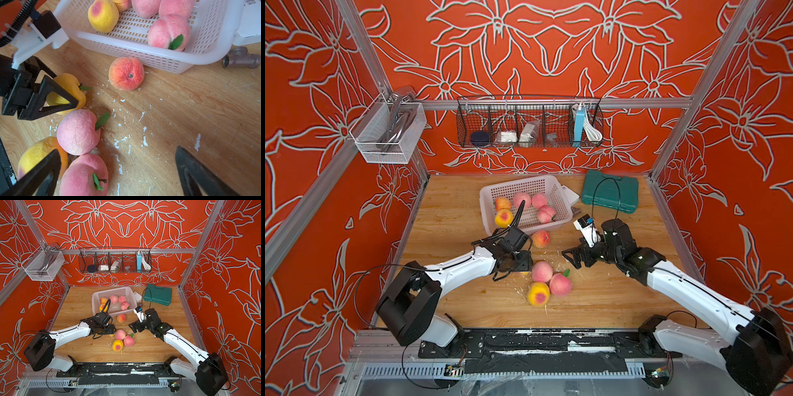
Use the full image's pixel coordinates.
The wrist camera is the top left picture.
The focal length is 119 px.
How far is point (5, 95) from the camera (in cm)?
16.9
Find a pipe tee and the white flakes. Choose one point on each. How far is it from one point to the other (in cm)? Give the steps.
Pipe tee: at (242, 58), depth: about 21.9 cm
White flakes: at (144, 141), depth: about 22.7 cm
Offset across the image: about 23.1 cm
Depth offset = 22.7 - 21.9 = 0.8 cm
Straight-line distance = sqrt(offset across the image^2 + depth offset^2) = sqrt(23.1^2 + 0.8^2) = 23.1 cm
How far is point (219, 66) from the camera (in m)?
0.246
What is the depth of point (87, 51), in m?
0.357
